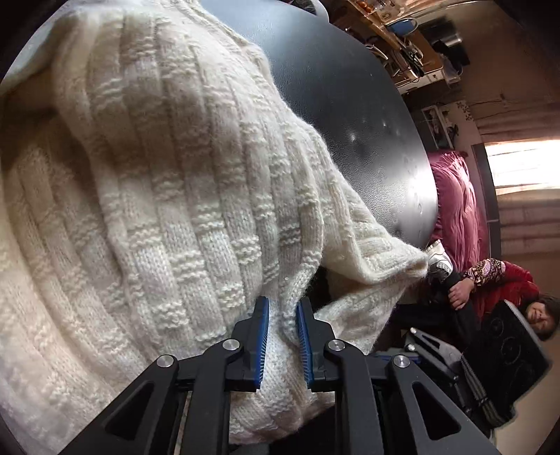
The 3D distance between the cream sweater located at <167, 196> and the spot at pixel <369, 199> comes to 0.22 m.
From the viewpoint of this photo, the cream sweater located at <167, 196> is 0.09 m away.
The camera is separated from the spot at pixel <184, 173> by 0.09 m.
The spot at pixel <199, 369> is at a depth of 0.06 m.
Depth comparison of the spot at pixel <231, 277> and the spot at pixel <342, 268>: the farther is the spot at pixel <342, 268>.
